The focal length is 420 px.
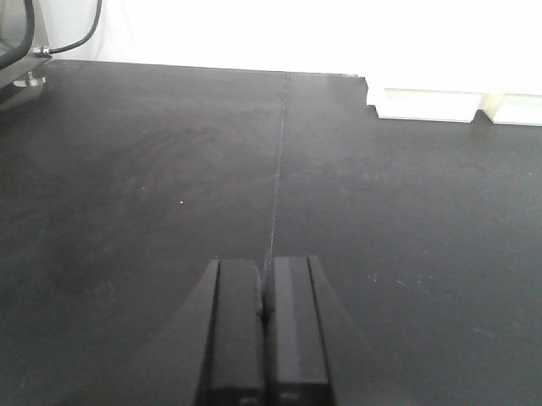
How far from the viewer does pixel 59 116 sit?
1.906 ft

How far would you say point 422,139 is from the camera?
547 millimetres

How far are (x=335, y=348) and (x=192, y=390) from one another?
0.027 meters

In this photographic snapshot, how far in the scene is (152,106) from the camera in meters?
0.617

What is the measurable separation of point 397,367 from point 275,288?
8.29 inches

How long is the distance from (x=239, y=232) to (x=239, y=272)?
0.895 feet

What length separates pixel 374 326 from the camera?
0.959 feet

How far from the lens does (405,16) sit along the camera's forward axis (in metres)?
0.717

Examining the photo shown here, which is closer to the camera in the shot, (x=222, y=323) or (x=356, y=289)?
(x=222, y=323)

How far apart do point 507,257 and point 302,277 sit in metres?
0.332

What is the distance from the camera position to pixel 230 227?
1.248 feet

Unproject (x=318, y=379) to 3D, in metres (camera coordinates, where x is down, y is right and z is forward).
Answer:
(0.033, 0.009, 0.070)

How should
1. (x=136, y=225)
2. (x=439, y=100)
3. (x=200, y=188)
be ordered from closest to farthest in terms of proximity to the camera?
1. (x=136, y=225)
2. (x=200, y=188)
3. (x=439, y=100)

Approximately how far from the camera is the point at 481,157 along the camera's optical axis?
51.2 cm

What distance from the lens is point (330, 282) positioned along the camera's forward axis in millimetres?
327

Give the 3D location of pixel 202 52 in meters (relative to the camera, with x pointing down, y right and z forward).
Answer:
(-0.248, -0.113, 0.791)

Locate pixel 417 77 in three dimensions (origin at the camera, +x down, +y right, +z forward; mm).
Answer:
(-142, 206, 560)

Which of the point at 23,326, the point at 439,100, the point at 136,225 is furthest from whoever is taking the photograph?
the point at 439,100

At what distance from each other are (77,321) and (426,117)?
0.509 meters

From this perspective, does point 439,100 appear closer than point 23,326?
No

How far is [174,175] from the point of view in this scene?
0.455m

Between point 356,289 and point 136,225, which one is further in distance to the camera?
point 136,225

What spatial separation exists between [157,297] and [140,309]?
0.59 inches
